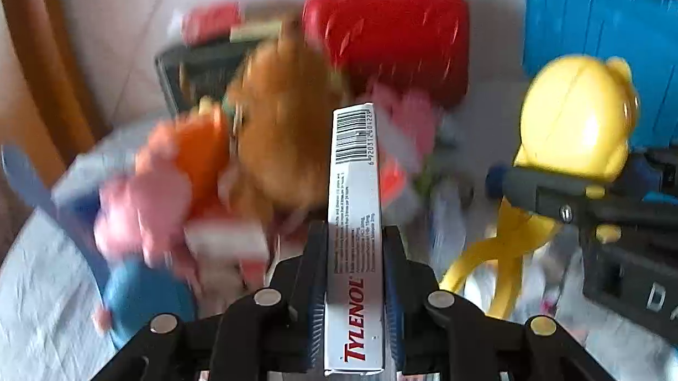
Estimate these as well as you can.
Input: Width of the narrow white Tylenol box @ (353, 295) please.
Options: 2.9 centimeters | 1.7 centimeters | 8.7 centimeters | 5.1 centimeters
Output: 1.7 centimeters
